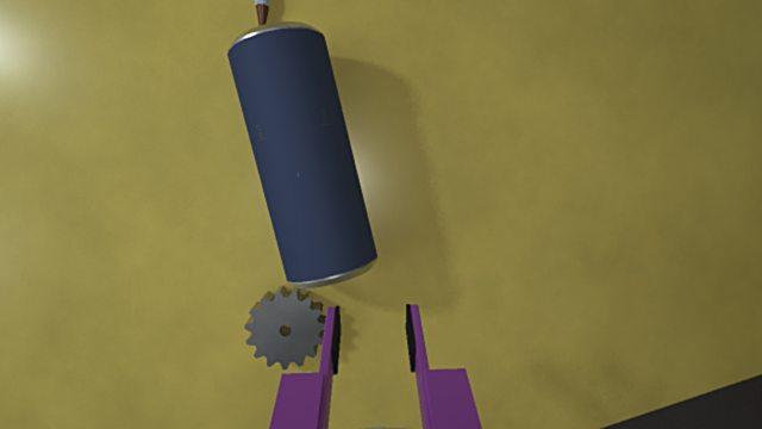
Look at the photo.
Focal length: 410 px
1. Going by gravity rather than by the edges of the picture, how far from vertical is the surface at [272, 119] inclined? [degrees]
69°
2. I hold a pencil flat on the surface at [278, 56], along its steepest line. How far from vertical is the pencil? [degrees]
87°
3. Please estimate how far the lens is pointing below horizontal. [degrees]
83°
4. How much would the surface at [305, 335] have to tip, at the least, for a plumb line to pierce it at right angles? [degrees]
0°
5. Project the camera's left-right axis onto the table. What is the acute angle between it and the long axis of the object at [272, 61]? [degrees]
77°
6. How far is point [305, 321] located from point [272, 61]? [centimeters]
15 cm
